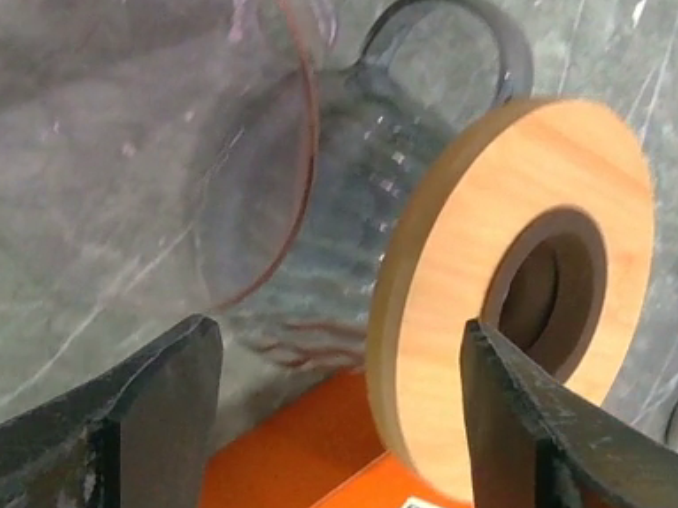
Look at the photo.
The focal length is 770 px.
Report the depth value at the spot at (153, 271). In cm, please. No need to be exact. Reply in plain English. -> Seen from the camera, the spot at (153, 271) lies at a depth of 26cm.
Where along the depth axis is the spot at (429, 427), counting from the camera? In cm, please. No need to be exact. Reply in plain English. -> The camera sees the spot at (429, 427) at a depth of 20cm.
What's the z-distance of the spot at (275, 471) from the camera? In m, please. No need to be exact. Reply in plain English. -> The camera is separated from the spot at (275, 471) by 0.28m.
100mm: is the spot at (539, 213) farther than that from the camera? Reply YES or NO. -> YES
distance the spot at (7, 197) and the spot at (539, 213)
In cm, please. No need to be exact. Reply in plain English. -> The real-world distance between the spot at (7, 197) and the spot at (539, 213) is approximately 15cm.
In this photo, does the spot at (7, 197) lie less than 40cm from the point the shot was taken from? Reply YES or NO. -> YES
